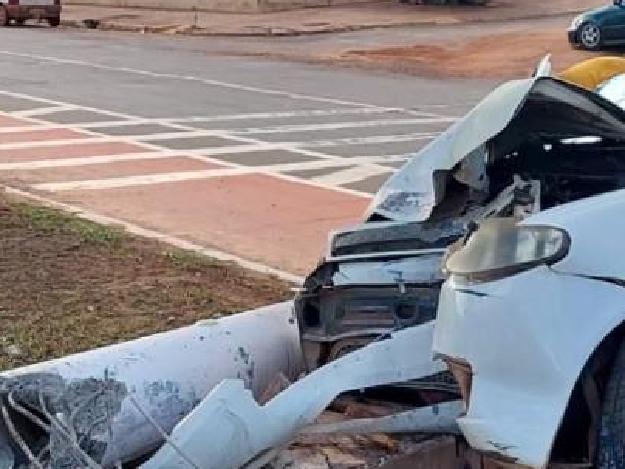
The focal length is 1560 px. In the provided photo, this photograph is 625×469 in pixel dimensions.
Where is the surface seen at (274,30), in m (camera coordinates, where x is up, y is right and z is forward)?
(4.46, -0.82, 34.24)

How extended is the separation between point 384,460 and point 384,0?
1381 inches

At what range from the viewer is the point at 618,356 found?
15.0ft

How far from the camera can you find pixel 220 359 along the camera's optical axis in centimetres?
558

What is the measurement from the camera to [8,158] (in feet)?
50.4

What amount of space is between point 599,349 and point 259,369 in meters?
1.56

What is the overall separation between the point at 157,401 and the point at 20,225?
17.8ft

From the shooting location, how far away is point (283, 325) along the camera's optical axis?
19.3 feet

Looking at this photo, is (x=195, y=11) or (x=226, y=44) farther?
(x=195, y=11)

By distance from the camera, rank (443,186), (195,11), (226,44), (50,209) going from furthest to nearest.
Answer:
(195,11) > (226,44) > (50,209) > (443,186)

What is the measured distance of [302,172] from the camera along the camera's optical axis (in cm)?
1425

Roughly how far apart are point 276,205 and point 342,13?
25592 millimetres

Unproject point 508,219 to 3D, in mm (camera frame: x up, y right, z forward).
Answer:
(48, 601, 4771)

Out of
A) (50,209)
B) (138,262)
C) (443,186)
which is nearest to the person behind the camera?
(443,186)

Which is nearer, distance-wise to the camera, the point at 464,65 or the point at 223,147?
the point at 223,147

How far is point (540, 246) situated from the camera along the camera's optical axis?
4.51m

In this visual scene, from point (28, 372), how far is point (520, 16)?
31806mm

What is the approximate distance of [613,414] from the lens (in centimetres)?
447

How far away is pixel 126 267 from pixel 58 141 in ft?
25.2

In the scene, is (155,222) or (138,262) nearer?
(138,262)

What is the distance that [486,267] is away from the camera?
4.54 m

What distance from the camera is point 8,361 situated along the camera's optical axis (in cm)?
697

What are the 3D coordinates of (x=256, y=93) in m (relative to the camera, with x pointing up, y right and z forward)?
(1.96, -0.78, 21.76)
